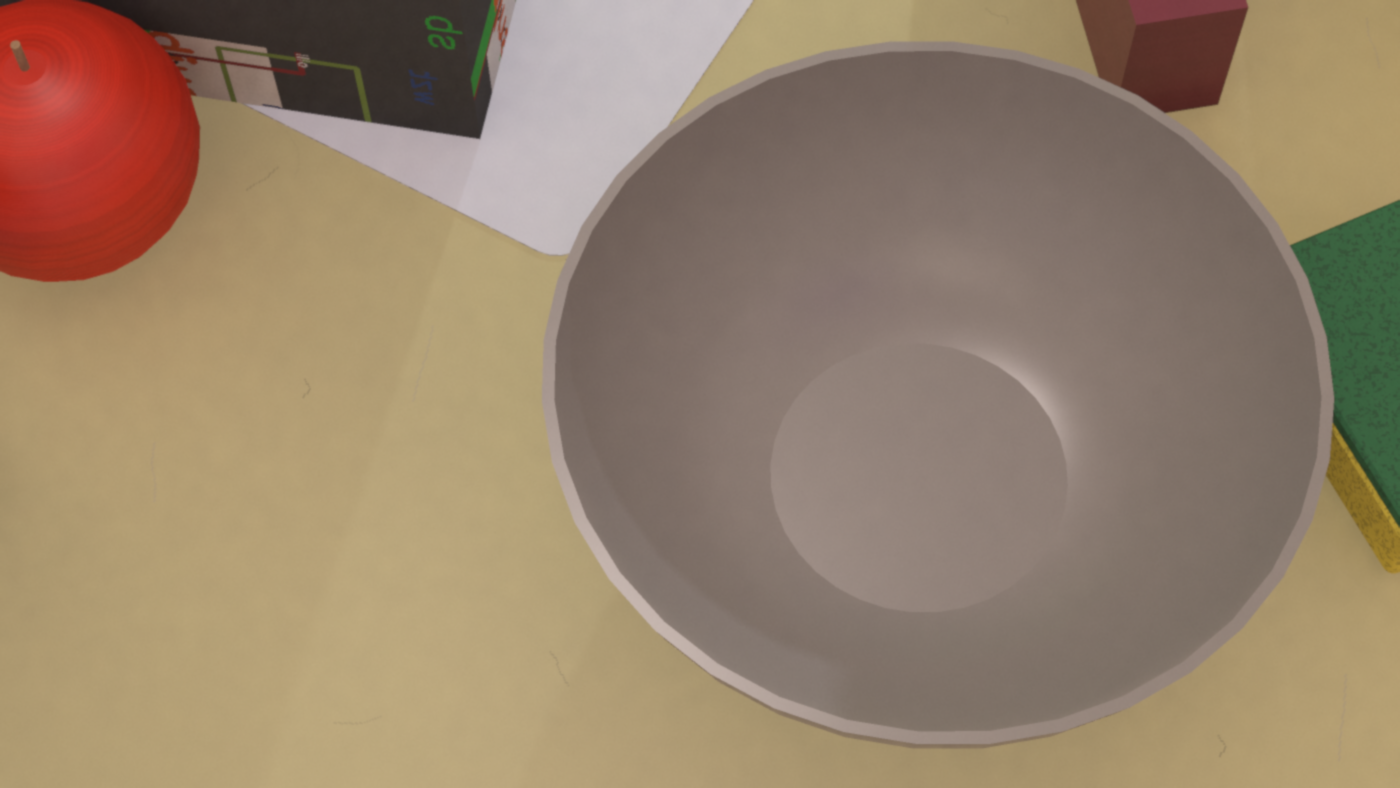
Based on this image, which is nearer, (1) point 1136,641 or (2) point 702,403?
(1) point 1136,641

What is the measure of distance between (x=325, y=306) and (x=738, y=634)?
0.15 meters

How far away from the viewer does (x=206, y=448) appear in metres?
0.69

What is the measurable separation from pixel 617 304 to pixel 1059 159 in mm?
124

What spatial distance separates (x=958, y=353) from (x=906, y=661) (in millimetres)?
92

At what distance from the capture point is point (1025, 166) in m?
0.69

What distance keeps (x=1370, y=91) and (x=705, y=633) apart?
0.859 ft

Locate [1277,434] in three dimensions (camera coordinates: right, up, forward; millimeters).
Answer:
(143, -10, 639)

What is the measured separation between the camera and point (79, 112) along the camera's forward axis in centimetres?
65.8

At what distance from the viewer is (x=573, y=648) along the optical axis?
66.2 centimetres

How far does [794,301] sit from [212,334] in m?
0.16

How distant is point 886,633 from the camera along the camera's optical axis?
65.7 cm

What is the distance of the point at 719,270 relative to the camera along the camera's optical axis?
2.244 feet

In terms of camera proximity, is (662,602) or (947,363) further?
(947,363)

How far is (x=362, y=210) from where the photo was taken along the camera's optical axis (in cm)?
72.1

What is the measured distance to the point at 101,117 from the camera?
0.66 m

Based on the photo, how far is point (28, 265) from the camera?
67.5 cm

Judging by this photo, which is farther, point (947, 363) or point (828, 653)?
point (947, 363)

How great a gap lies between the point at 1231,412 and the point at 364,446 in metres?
0.23

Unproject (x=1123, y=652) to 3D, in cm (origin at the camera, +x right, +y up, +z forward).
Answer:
(10.3, -6.3, 63.2)

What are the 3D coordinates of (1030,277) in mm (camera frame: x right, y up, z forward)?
(89, 31, 694)
